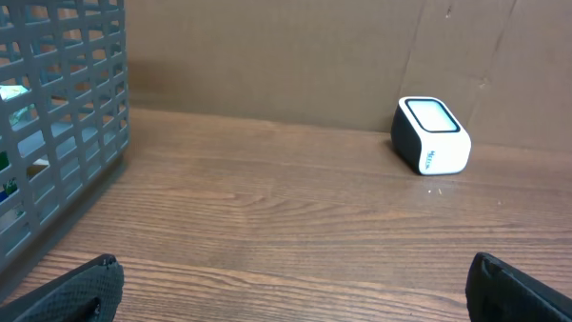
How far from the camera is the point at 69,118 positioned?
0.993 ft

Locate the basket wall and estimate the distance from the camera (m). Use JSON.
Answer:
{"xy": [45, 133], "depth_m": 0.254}

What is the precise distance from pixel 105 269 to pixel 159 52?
602 mm

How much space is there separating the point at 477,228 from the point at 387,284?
0.169 meters

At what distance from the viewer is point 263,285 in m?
0.289

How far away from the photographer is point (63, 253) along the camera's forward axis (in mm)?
301

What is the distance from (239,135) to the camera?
22.04 inches

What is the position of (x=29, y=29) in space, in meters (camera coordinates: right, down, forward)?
(-0.186, -0.096, 0.222)

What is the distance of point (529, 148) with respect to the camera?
615 mm

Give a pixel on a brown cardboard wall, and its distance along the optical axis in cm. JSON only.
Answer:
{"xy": [293, 48], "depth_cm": 57.0}

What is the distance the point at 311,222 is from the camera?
1.223 feet

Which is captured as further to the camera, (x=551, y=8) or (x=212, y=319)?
(x=551, y=8)

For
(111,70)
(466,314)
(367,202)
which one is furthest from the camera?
(367,202)

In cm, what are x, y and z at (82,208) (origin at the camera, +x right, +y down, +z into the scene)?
(-23.0, 5.3, 34.5)

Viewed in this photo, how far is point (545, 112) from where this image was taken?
23.09 inches

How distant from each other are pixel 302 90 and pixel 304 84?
1.2 cm

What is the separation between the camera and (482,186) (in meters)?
0.474

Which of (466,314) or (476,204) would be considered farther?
(476,204)

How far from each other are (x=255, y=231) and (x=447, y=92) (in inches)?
18.17
